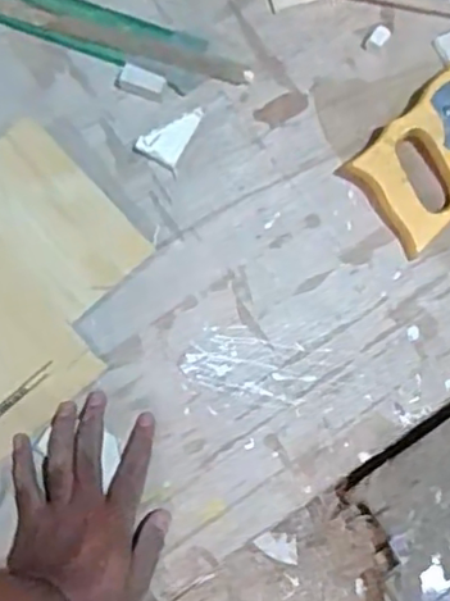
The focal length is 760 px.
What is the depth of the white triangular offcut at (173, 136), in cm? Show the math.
Opposite edges: (201, 109), (166, 169)
True span ~ 5.8 cm
Span in pixels = sqrt((201 - 166)**2 + (169 - 109)**2) = 69 px
Distance = focal length * true span / span in pixels = 760 * 5.8 / 69 = 63.9 cm
